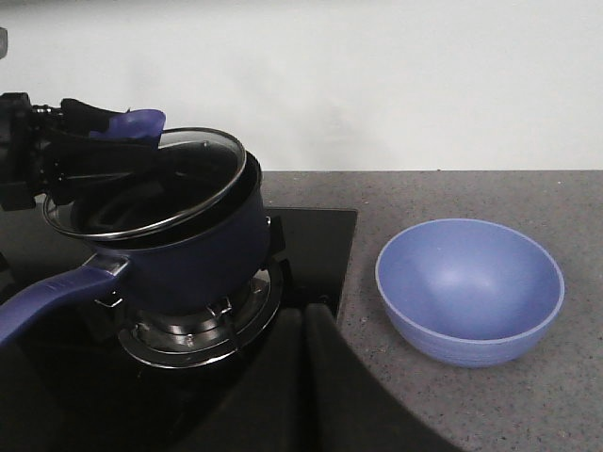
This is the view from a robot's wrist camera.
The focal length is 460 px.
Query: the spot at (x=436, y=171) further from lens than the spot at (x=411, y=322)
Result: Yep.
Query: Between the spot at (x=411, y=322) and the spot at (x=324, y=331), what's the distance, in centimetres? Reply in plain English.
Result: The estimated distance from the spot at (x=324, y=331) to the spot at (x=411, y=322) is 27.7 cm.
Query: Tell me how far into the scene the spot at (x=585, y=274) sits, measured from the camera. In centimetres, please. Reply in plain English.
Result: The spot at (x=585, y=274) sits 46.3 cm from the camera.
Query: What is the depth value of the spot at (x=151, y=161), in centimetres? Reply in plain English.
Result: From where the picture was taken, the spot at (x=151, y=161) is about 38.0 cm away.
